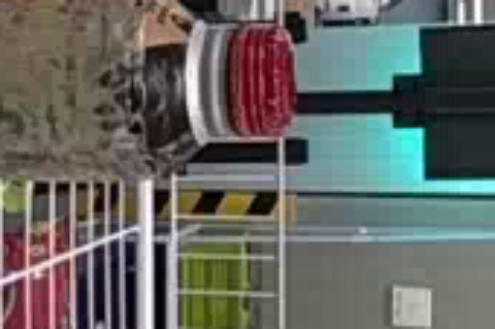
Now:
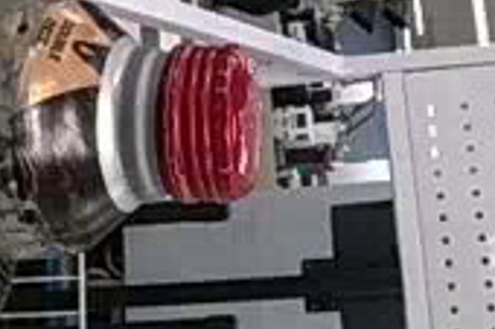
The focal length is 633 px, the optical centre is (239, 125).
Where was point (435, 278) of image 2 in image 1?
out of view
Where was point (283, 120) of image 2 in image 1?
out of view
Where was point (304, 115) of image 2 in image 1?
out of view
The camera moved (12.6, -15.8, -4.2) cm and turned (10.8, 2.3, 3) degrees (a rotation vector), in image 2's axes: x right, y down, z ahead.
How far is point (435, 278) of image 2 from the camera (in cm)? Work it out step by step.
In image 1: out of view, so can't triangulate
Estimated depth ≈ 44.2 cm
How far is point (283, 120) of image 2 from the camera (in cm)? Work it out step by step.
In image 1: out of view, so can't triangulate
Estimated depth ≈ 854.7 cm
